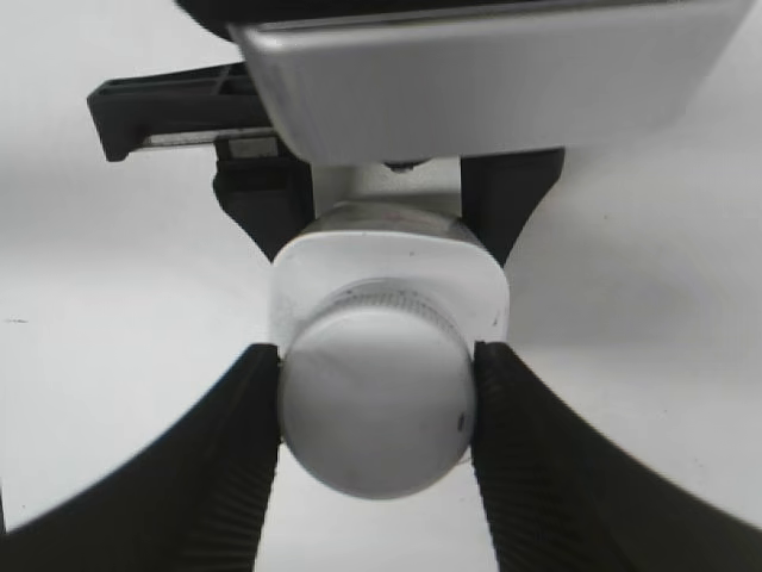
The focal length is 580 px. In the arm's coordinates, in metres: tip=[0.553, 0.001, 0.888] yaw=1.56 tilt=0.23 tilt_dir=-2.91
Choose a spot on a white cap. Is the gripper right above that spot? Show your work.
White cap: at (376, 408)
Where the gripper would land: (378, 386)
Gap right in the picture ≈ 0.000 m
Gap up in the picture ≈ 0.001 m
Picture right, in the arm's axes = (cos(yaw), sin(yaw)) = (cos(1.56), sin(1.56)) = (0.011, 1.000)
Picture up, in the arm's axes = (-sin(yaw), cos(yaw)) = (-1.000, 0.011)
Move = gap right * picture right + gap up * picture up = 0.000 * (0.011, 1.000) + 0.001 * (-1.000, 0.011) = (-0.001, 0.000) m
Goal = tip + move = (0.553, 0.001) + (-0.001, 0.000) = (0.552, 0.001) m
Distance to move = sqrt((-0.001)^2 + 0.000^2) = 0.001 m
Lined up (within 0.02 m)? 0.001 < 0.02, so yes
